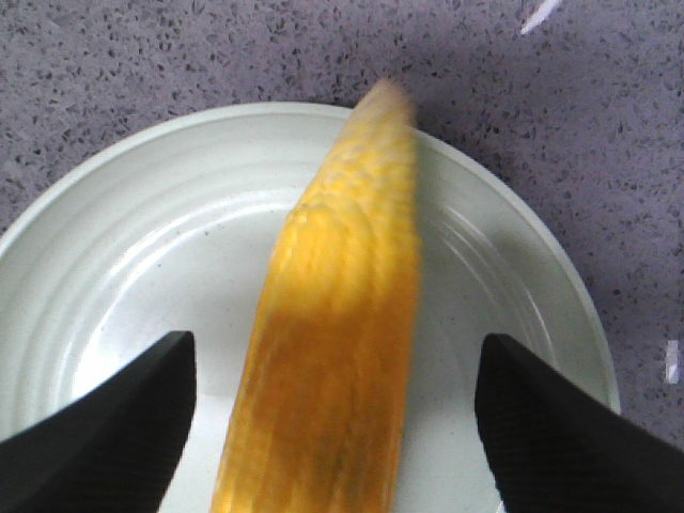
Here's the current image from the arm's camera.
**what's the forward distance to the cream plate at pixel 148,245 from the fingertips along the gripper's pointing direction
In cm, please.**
About 5.8 cm, forward only.

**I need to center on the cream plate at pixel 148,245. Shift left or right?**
For the cream plate at pixel 148,245, it's left.

